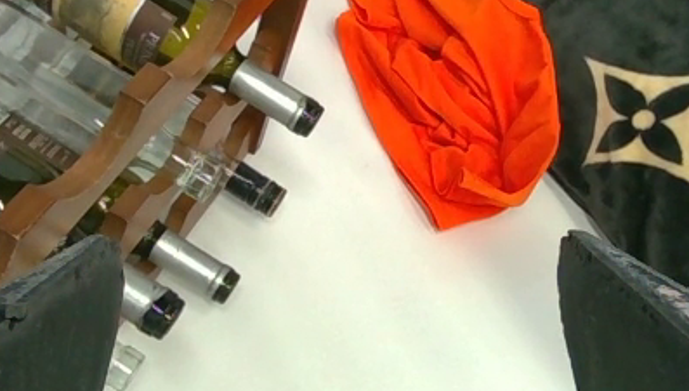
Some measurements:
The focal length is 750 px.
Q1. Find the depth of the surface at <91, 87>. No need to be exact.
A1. 499mm.

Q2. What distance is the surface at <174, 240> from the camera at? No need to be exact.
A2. 577mm.

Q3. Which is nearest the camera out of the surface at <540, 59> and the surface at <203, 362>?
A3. The surface at <203, 362>.

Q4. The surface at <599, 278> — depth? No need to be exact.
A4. 124mm.

